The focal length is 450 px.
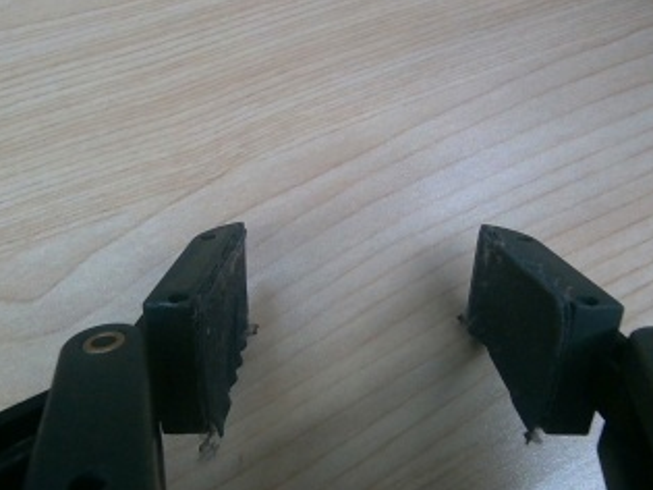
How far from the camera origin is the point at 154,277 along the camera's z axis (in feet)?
0.382

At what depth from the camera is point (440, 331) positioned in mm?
110

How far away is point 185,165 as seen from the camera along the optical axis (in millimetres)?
129

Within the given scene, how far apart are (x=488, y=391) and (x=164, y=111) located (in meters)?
0.120

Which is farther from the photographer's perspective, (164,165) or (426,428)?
(164,165)

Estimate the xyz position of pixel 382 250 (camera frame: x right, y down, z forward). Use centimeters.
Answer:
(1.5, 0.1, 11.8)

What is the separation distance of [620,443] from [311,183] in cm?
9.0

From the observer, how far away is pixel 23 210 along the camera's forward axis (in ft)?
0.410

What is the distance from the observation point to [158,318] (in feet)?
0.216

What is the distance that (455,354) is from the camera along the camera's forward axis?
10.7cm

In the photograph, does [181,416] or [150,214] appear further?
[150,214]

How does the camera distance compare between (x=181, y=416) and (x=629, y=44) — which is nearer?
(x=181, y=416)

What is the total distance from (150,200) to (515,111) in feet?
0.360

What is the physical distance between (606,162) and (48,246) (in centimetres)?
15.6

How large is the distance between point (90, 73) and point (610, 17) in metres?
0.172

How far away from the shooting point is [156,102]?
139 millimetres

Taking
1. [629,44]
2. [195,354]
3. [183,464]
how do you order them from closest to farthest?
[195,354], [183,464], [629,44]

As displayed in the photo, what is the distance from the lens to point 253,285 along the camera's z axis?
115 mm

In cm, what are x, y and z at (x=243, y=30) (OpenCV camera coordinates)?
(-2.8, -7.2, 15.0)

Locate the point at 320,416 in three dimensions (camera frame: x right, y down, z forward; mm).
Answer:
(-1, 39, 102)

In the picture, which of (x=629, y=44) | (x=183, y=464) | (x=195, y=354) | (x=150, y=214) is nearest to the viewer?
(x=195, y=354)

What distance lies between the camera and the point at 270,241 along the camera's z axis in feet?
0.393

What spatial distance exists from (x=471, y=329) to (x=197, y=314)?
6.7 centimetres
